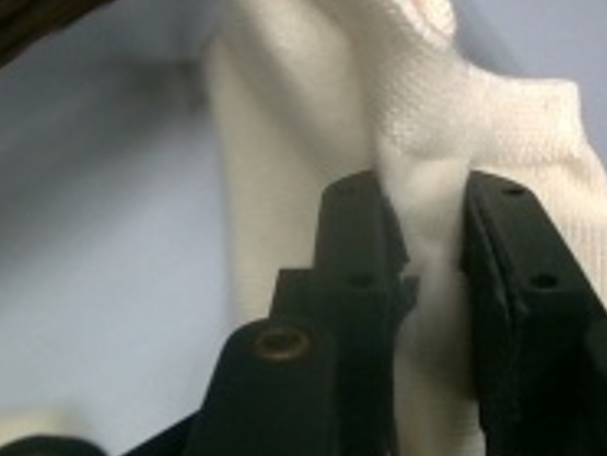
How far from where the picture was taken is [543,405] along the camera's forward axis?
0.075m

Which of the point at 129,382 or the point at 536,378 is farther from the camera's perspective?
the point at 129,382

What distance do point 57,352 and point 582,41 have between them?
128 mm

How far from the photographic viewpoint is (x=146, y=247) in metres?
0.131

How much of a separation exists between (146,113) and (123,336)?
0.041 metres

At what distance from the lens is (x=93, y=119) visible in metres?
0.134

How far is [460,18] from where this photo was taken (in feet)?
0.501

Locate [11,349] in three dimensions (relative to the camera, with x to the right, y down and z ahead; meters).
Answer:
(-0.048, 0.020, 0.124)

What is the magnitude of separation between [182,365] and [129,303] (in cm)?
1.4

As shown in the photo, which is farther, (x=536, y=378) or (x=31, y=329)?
(x=31, y=329)

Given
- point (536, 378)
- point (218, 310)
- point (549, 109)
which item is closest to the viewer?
point (536, 378)

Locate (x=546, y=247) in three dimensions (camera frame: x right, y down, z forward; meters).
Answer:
(0.028, 0.002, 0.081)

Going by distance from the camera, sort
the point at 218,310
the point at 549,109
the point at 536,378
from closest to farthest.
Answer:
the point at 536,378, the point at 549,109, the point at 218,310

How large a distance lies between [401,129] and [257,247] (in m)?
0.033

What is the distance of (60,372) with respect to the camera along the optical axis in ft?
0.409

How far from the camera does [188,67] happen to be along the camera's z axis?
0.139 m

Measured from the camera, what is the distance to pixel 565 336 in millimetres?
72

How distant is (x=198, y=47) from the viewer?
14.0 cm

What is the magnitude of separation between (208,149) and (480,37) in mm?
66

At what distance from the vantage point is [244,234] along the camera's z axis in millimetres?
124

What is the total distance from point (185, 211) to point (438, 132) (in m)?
0.052

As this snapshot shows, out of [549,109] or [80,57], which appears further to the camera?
[80,57]

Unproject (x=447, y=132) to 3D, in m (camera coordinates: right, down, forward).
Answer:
(0.022, -0.014, 0.104)
